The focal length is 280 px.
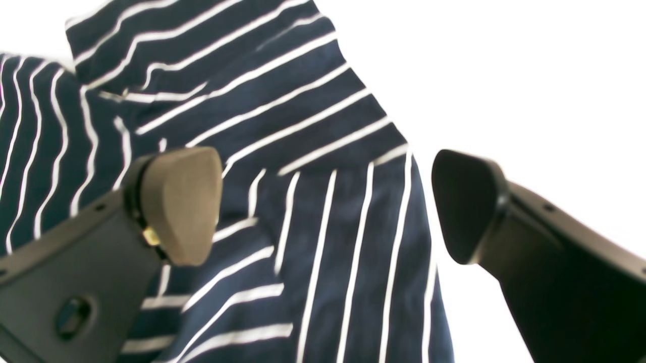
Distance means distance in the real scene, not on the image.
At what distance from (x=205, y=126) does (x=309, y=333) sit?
173 millimetres

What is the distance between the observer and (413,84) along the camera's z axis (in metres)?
0.207

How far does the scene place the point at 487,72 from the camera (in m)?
0.203

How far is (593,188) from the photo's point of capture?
188 mm

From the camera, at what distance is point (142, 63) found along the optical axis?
228 millimetres

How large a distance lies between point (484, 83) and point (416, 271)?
14.5 centimetres

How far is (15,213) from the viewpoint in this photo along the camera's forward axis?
22.6 cm

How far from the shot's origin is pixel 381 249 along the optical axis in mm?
191

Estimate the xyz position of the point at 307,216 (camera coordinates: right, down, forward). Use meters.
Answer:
(-0.012, 0.025, 0.199)

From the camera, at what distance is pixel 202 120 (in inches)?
8.65

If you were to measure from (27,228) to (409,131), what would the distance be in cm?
31.5

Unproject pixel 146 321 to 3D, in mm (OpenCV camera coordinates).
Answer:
(-126, 99, 196)

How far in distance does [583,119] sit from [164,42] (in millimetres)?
327

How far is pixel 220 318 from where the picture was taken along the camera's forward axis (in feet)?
0.637

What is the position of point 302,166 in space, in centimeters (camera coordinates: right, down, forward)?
(-1.6, -1.2, 20.8)

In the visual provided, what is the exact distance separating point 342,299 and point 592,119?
218mm

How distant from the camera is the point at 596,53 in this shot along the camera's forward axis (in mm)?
199

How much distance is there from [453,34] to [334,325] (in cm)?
23.0
